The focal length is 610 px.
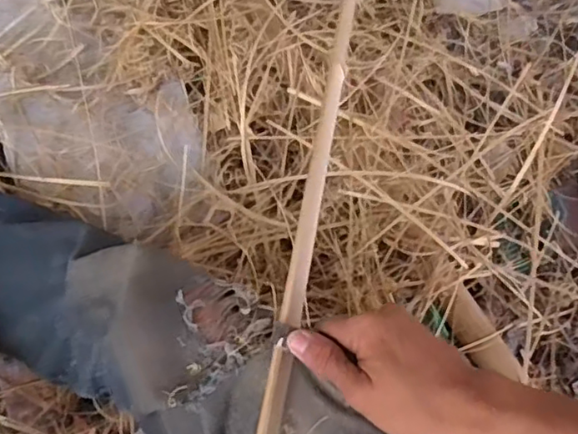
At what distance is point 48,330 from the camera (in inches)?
20.33

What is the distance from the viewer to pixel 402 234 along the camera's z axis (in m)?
0.67

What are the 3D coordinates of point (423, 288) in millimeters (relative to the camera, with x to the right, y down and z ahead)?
(152, 80, 671)

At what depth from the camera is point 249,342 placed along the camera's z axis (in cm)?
44.8

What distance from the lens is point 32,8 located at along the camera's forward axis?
685mm

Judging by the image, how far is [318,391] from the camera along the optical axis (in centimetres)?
44.1

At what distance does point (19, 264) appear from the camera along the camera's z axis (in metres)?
0.55

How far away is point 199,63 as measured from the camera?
0.69 metres

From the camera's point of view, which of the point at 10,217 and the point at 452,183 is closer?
the point at 10,217

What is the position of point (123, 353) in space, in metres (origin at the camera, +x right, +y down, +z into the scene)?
(-0.117, 0.098, 0.449)

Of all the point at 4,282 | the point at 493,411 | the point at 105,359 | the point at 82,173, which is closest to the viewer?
the point at 493,411

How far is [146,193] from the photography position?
66.3 cm

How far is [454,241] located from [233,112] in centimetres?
28.6

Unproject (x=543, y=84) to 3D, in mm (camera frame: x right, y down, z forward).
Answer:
(360, -186, 830)

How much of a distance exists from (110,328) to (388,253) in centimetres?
31.7

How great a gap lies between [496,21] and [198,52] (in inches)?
16.67

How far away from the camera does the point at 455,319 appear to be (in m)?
0.67

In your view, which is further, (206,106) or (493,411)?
(206,106)

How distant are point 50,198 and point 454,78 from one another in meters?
0.51

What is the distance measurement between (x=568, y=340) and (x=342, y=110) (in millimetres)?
392

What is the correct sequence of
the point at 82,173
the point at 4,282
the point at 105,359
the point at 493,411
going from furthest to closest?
the point at 82,173, the point at 4,282, the point at 105,359, the point at 493,411

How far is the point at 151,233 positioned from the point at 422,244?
0.963ft

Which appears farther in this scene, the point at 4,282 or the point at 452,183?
the point at 452,183
